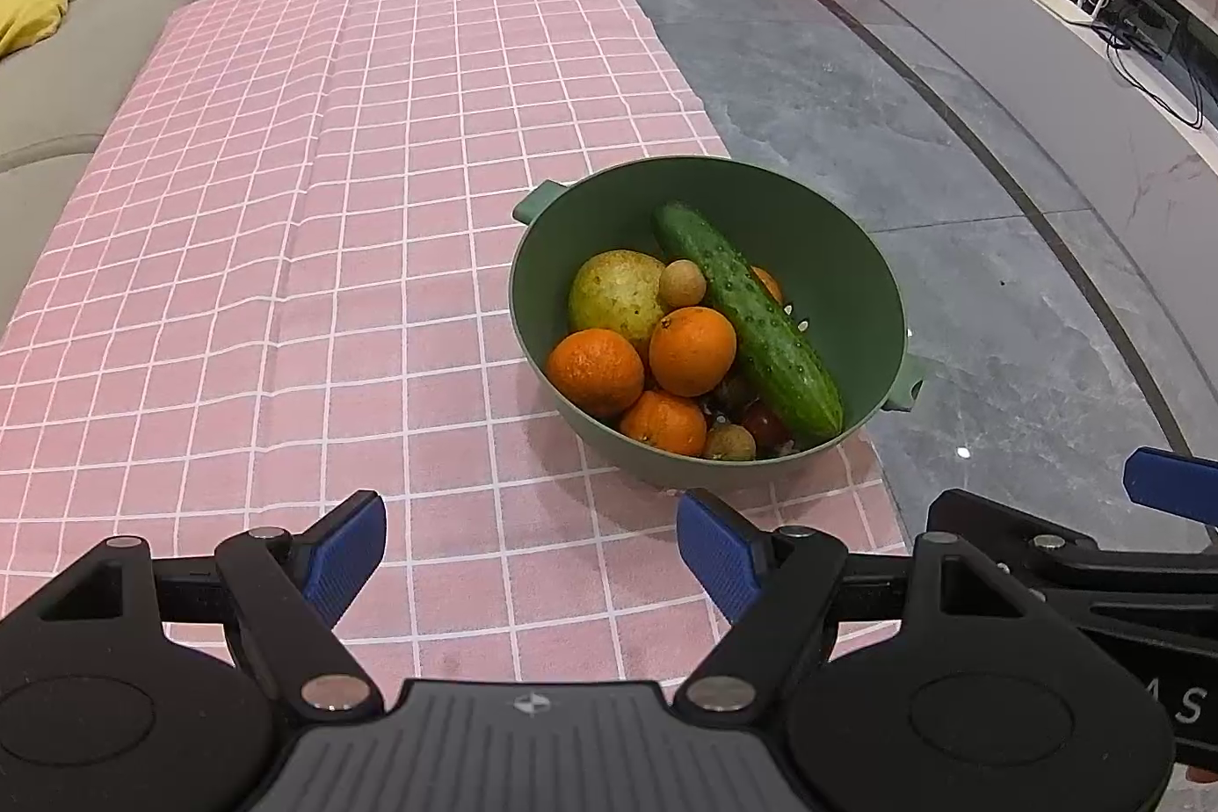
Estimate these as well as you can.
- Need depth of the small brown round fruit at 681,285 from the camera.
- approximately 319 mm
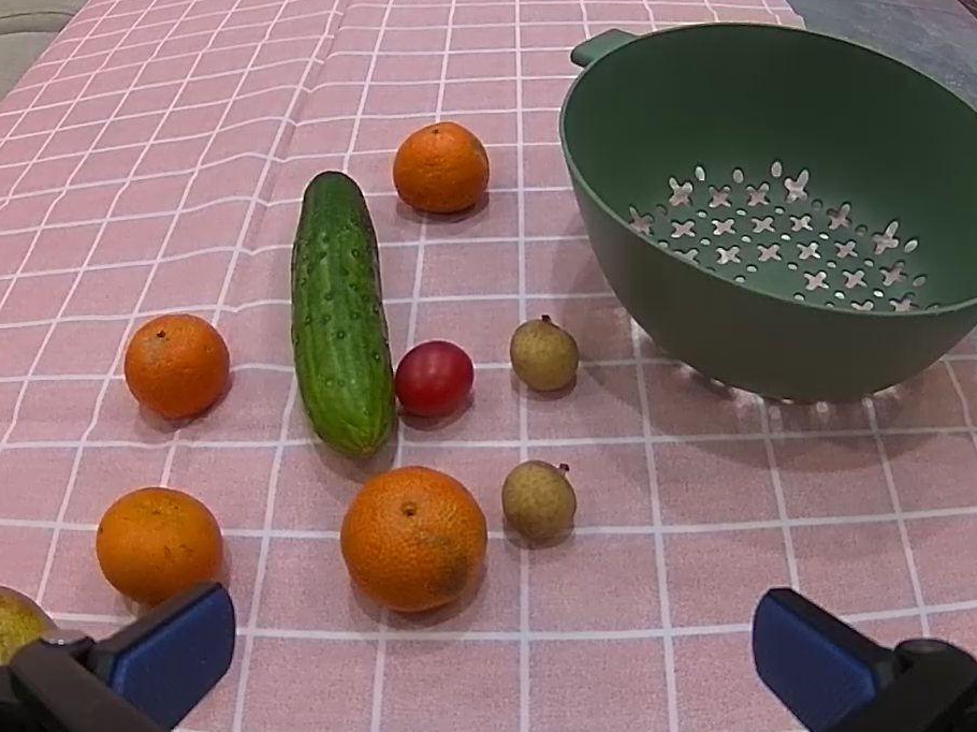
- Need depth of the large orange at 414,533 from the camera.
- approximately 245 mm
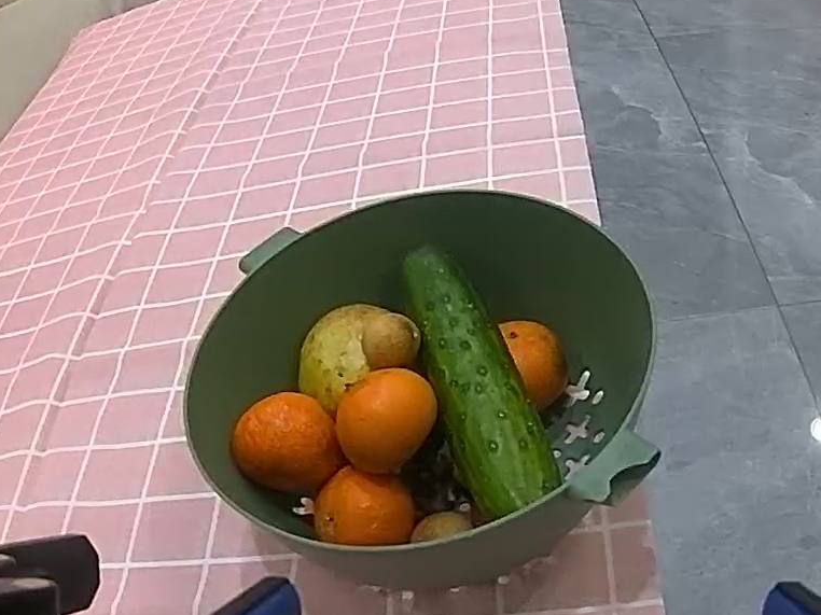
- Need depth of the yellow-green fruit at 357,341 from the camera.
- approximately 353 mm
